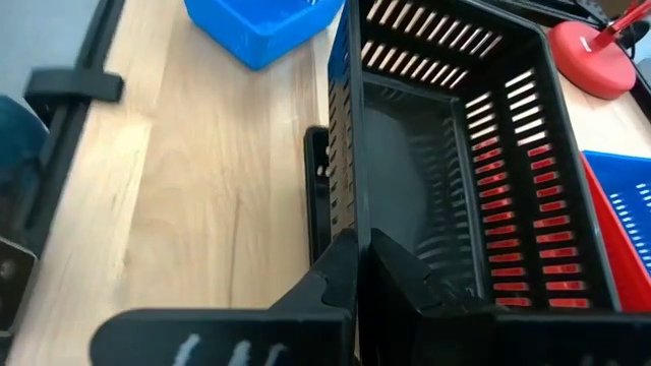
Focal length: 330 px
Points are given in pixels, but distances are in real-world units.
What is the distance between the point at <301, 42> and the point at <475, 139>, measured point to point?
about 22.6 centimeters
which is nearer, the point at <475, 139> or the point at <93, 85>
the point at <475, 139>
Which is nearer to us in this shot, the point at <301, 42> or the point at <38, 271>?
the point at <38, 271>
